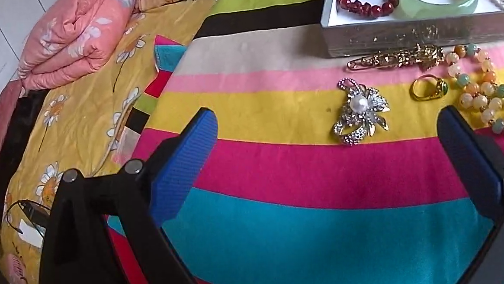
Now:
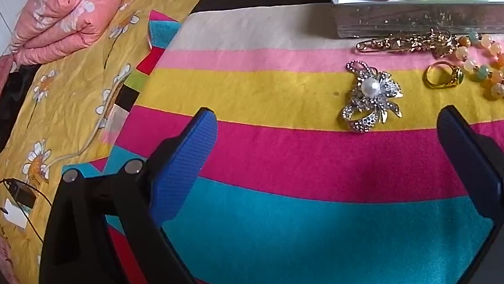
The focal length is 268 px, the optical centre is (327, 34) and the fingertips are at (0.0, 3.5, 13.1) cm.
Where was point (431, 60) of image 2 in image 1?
[417, 73]
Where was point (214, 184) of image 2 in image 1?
[222, 197]
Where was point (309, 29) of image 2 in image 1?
[303, 50]
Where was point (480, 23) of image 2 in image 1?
[466, 34]
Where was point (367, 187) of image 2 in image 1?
[358, 194]
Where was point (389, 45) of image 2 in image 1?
[377, 62]
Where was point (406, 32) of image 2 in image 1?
[394, 48]
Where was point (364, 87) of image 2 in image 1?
[352, 104]
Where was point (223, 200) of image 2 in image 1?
[230, 211]
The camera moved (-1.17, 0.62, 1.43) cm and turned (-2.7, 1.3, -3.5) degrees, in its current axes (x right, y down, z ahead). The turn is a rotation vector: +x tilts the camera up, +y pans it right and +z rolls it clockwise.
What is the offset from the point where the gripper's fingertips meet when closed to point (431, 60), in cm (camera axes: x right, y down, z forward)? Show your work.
Same point in image 1: (417, 73)
Lens distortion: small
Without the rotation = (417, 73) rotated by (2.7, -1.3, 3.5) degrees = (408, 65)
Shift in x = 408 - 431 = -23 px
Pixels from centre = 408 - 327 = 81 px
Depth = (focal length × move right - pixels from centre × move ahead) / shift = (268 × (-1.17) - 81 × 1.43) / (-23) = (-313.56 - 115.83) / (-23) = -429.39 / (-23) = 18.7 cm
Right of the camera ≈ 7.7 cm
Down from the camera ≈ 1.9 cm
From the fingertips = (right, down, depth) - fingertips = (7.7, 1.9, 18.7) - (0.0, 3.5, 13.1) = (7.7, -1.6, 5.6) cm
Would the fingertips close on that exact spot? no
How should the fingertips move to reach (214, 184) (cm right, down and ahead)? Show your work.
Same point in image 1: (222, 197)
Lens distortion: too large to triangulate
Estimated depth ≈ 13.2 cm
Right of the camera ≈ -6.8 cm
Down from the camera ≈ 9.0 cm
From the fingertips = (right, down, depth) - fingertips = (-6.8, 9.0, 13.2) - (0.0, 3.5, 13.1) = (-6.8, 5.5, 0.1) cm
Would the fingertips close on that exact spot? no
